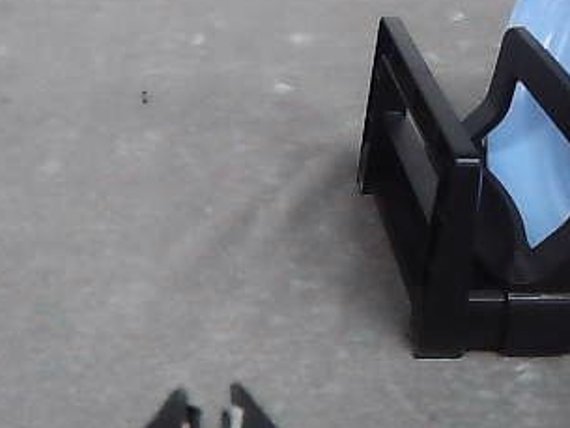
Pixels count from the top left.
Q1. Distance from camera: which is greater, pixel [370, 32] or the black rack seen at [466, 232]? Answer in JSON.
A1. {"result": "pixel [370, 32]"}

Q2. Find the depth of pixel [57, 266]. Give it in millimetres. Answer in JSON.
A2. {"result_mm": 334}

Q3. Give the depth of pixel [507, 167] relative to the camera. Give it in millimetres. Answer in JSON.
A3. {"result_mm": 372}

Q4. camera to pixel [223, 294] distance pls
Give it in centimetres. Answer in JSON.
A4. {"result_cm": 32.5}

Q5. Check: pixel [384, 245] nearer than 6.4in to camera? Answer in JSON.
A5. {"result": false}

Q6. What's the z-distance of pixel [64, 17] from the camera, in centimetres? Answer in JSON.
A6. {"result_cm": 56.1}

